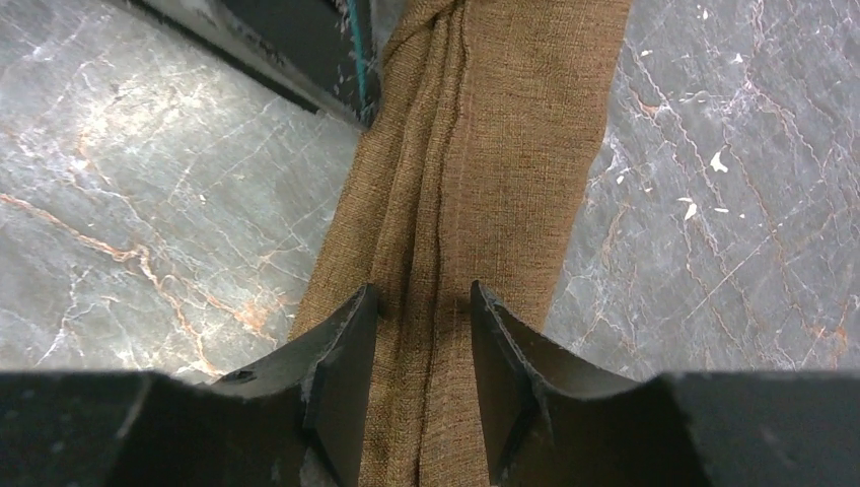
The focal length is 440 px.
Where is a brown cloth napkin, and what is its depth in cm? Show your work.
Position in the image: (460, 198)
Edges: (342, 191), (561, 264)
Apparent span = √((561 - 342)² + (264 - 191)²) = 231 px
Physical span ≈ 8.6 cm
Depth = focal length × physical span / apparent span = 440 × 8.6 / 231 = 16.4 cm
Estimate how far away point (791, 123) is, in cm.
20.7
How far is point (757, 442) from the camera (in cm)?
3.1
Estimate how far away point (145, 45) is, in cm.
14.4
